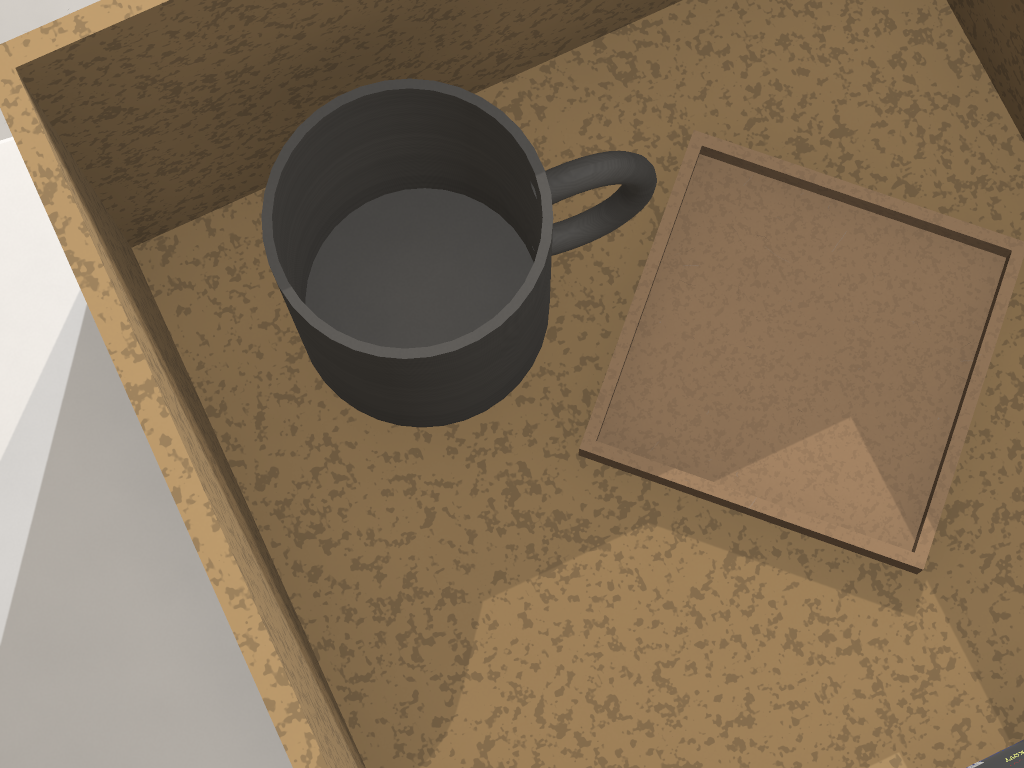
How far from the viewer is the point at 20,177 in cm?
72.5

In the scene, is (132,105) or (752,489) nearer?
(132,105)

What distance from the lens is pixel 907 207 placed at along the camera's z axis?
2.316ft

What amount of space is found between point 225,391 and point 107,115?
12.7 centimetres

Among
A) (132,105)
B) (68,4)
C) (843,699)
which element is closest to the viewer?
(132,105)

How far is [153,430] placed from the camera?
533mm

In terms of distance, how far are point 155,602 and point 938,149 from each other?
299 millimetres

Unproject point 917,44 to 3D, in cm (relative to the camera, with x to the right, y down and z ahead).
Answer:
(13.7, -11.5, 73.0)

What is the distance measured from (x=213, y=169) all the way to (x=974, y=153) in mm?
252

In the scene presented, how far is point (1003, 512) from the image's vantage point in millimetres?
696

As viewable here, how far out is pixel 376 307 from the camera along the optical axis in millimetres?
708

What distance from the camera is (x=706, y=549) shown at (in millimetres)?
694

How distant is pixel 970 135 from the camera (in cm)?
72.3

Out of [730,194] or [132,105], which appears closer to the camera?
[132,105]

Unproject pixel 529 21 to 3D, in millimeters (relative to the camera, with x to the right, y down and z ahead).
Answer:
(6, -115, 688)

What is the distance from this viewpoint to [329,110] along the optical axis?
2.042ft

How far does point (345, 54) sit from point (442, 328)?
0.105 metres
